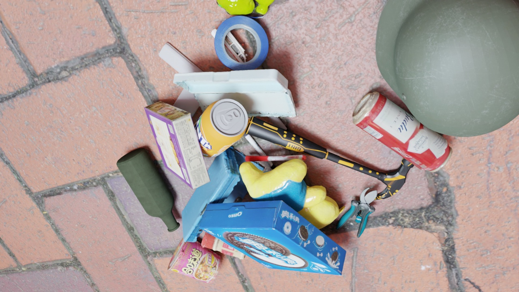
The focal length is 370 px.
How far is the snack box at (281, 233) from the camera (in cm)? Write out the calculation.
Edge pixels: (217, 203), (340, 274)
Physical size across the line of sight ≈ 28.3 cm
Size in the image = √((340 - 217)² + (274 - 203)²) = 142 px
Distance = focal length × physical size / size in the image = 370 × 28.3 / 142 = 73.7 cm
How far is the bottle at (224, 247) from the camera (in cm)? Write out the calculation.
Edge pixels: (202, 238), (243, 259)
Physical size across the line of sight ≈ 11.1 cm
Size in the image = √((243 - 202)² + (259 - 238)²) = 46 px
Distance = focal length × physical size / size in the image = 370 × 11.1 / 46 = 89.3 cm
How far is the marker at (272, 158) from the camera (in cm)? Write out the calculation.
Edge pixels: (245, 158), (306, 157)
Physical size across the line of sight ≈ 11.8 cm
Size in the image = √((306 - 245)² + (158 - 157)²) = 61 px
Distance = focal length × physical size / size in the image = 370 × 11.8 / 61 = 71.6 cm
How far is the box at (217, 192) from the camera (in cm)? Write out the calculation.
Edge pixels: (243, 153), (188, 241)
Physical size across the line of sight ≈ 22.7 cm
Size in the image = √((243 - 188)² + (241 - 153)²) = 104 px
Distance = focal length × physical size / size in the image = 370 × 22.7 / 104 = 80.8 cm
